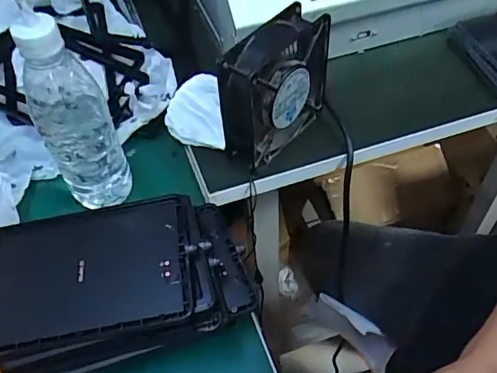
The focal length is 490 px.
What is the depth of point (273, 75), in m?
0.447
